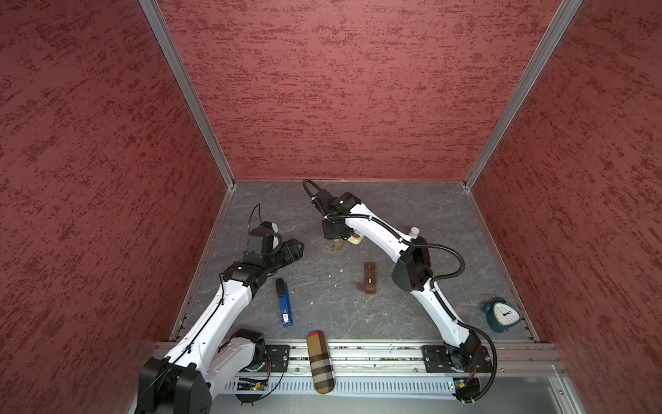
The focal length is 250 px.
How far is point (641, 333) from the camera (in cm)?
55.6
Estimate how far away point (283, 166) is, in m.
1.209
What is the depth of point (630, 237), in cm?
57.7
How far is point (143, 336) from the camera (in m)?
0.734
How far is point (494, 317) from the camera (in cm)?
79.8
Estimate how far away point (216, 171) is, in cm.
115.5
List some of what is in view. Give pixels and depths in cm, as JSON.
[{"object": "brown weekly pill organizer", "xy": [369, 286], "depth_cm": 89.2}, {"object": "plaid glasses case", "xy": [321, 360], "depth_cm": 72.7}]
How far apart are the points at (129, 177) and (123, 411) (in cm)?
63.1
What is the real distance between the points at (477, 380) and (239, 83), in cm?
123.6
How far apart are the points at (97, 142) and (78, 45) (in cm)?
20.2
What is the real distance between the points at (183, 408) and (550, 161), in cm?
109.9
